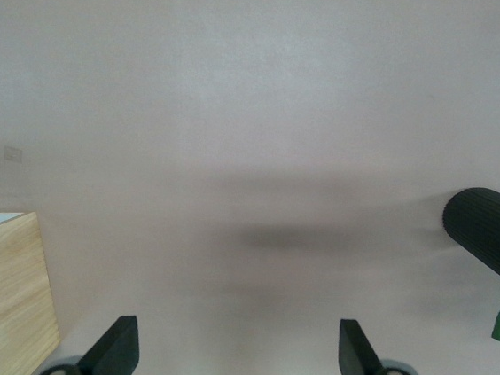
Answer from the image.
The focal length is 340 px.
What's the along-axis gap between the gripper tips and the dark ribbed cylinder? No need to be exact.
~28 cm
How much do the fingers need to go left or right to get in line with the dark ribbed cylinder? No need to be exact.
30 cm right
